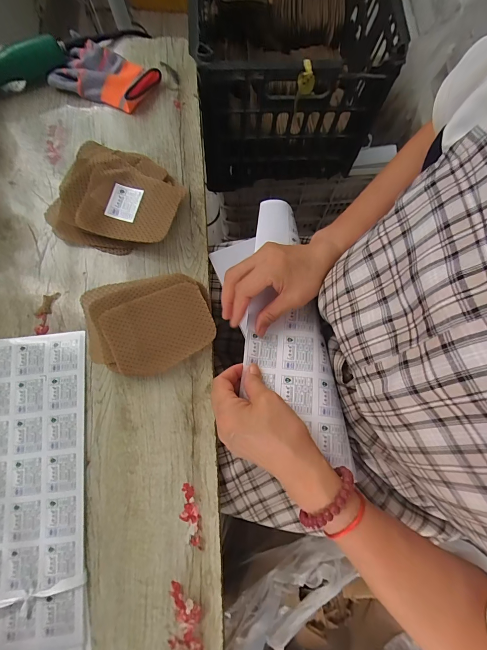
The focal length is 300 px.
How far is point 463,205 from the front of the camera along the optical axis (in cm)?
18.6

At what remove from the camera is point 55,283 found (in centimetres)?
39.4

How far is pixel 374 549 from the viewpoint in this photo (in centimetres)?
22.7

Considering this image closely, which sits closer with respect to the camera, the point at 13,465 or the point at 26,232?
the point at 13,465

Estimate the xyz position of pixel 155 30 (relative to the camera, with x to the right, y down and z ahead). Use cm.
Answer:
(-38.7, -130.1, 131.4)

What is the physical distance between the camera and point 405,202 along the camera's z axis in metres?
0.225

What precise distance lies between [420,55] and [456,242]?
78.5 cm

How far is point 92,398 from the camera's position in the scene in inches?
14.29

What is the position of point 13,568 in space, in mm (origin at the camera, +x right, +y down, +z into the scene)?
(-249, 262, 321)

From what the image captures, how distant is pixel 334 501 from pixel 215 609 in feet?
0.679

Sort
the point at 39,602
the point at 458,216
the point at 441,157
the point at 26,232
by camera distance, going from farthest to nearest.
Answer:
the point at 26,232
the point at 39,602
the point at 441,157
the point at 458,216

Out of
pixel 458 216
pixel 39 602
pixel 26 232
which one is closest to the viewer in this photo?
pixel 458 216

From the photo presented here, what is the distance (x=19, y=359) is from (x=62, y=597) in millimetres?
265

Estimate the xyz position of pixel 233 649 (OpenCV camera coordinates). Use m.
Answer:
(-0.015, 0.485, 0.445)

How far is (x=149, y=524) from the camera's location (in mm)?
332

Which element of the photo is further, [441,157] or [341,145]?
[341,145]

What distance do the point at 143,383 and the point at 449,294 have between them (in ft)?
1.054

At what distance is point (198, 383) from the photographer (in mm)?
364

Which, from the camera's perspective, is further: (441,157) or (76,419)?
(76,419)

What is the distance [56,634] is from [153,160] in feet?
1.896

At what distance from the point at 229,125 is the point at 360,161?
0.363 meters

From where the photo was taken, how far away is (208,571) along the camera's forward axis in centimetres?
31.9

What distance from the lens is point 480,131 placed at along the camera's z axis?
18.8cm
